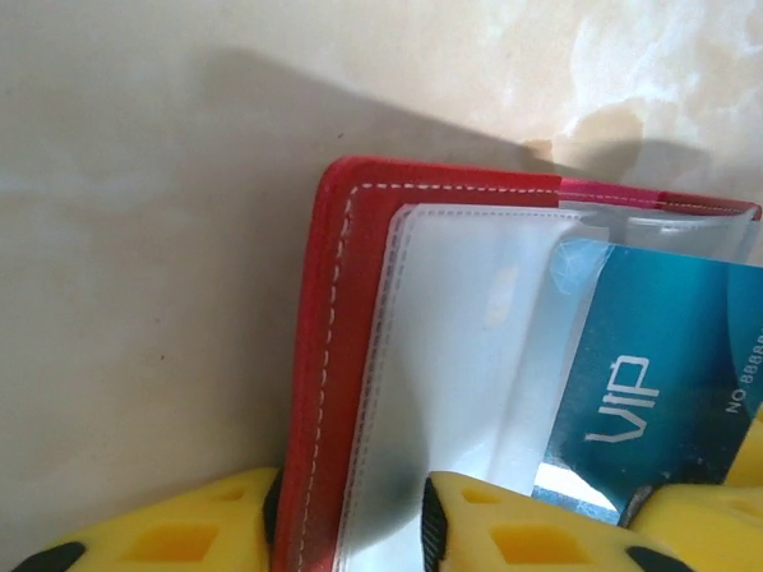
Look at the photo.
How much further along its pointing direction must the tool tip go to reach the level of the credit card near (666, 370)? Approximately 2.1 cm
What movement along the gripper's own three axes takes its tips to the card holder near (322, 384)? Left by 0.5 cm, then up by 3.0 cm, then back by 0.9 cm
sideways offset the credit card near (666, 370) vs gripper Right by 6.6 cm
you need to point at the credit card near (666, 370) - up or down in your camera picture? Up
